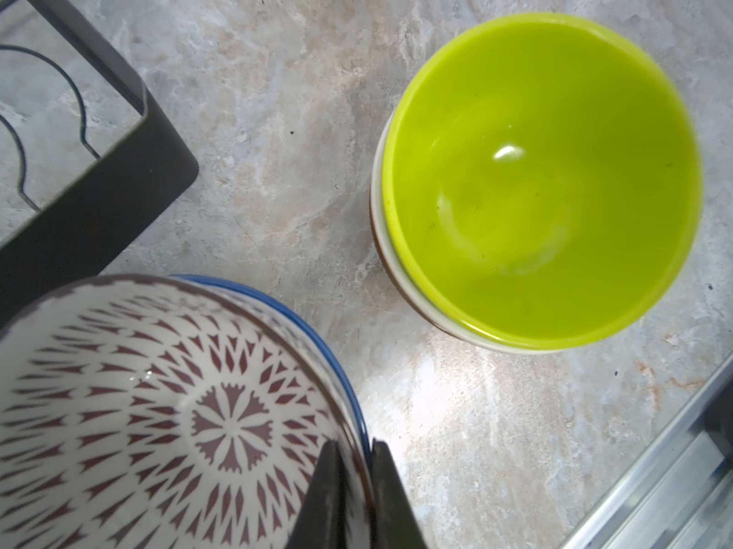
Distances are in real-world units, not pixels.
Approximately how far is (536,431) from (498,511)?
4.9 centimetres

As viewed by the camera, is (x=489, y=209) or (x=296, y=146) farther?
(x=296, y=146)

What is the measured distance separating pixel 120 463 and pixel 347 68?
8.64 inches

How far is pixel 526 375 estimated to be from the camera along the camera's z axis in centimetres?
19.2

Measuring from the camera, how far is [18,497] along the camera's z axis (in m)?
0.09

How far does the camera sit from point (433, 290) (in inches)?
4.41

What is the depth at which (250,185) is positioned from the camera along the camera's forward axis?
179 mm

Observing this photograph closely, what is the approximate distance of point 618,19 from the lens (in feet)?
0.77

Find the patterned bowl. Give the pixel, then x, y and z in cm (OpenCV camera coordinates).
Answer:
(137, 417), at (-8.3, 4.8, 10.7)

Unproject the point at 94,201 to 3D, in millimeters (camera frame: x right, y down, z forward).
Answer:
(-104, -26, 114)

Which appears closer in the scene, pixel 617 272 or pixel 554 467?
pixel 617 272

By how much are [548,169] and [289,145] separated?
0.464 ft

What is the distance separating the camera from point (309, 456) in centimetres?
10.7

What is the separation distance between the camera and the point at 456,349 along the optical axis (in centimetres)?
18.7

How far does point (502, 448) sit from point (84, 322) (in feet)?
0.68

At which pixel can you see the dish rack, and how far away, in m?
(66, 223), 0.109 m

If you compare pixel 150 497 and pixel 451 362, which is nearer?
pixel 150 497

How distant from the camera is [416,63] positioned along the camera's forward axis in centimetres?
20.5

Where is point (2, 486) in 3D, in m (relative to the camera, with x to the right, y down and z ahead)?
(-0.106, 0.058, 0.085)

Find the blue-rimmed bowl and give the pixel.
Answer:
(318, 339)
